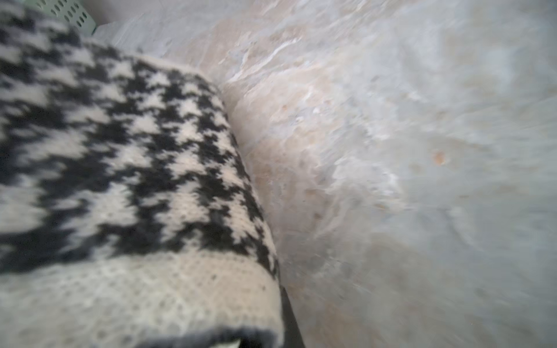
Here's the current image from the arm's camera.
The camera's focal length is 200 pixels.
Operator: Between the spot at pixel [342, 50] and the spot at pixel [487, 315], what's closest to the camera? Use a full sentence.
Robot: Out of the spot at pixel [342, 50] and the spot at pixel [487, 315], closest to the camera is the spot at pixel [487, 315].
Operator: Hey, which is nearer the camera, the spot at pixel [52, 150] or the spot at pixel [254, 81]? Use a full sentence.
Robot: The nearer to the camera, of the spot at pixel [52, 150] and the spot at pixel [254, 81], is the spot at pixel [52, 150].
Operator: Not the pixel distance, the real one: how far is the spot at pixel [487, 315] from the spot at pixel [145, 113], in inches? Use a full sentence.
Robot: Taking depth into account, the spot at pixel [487, 315] and the spot at pixel [145, 113] are 8 inches apart.
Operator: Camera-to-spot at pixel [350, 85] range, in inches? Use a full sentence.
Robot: The spot at pixel [350, 85] appears at a camera distance of 7 inches.
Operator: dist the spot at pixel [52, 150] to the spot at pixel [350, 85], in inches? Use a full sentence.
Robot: The distance from the spot at pixel [52, 150] to the spot at pixel [350, 85] is 8 inches.
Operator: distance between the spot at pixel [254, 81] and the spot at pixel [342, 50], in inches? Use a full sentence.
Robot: Measured point to point, the spot at pixel [254, 81] and the spot at pixel [342, 50] are 4 inches apart.
